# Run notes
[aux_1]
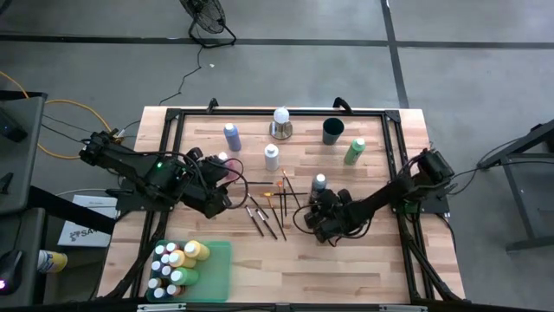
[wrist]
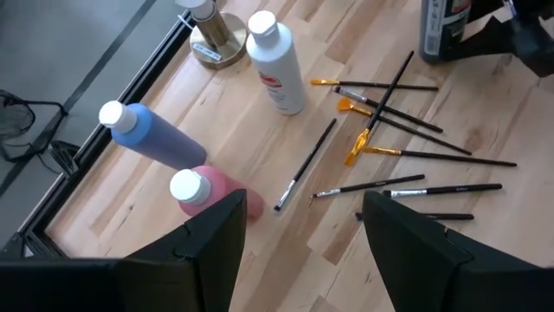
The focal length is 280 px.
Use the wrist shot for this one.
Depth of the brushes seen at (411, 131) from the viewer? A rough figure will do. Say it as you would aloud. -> Thirty-six centimetres.
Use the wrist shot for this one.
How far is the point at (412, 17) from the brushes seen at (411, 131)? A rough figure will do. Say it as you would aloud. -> Eighteen centimetres.
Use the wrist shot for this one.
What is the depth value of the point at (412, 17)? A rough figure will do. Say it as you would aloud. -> Forty-one centimetres.
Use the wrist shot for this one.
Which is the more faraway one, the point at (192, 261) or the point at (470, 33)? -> The point at (470, 33).
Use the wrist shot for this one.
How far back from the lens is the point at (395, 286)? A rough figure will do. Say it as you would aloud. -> Eight centimetres.
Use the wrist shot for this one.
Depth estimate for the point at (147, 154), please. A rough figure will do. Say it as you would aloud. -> Thirty-three centimetres.
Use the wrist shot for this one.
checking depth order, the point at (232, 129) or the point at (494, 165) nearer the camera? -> The point at (494, 165).
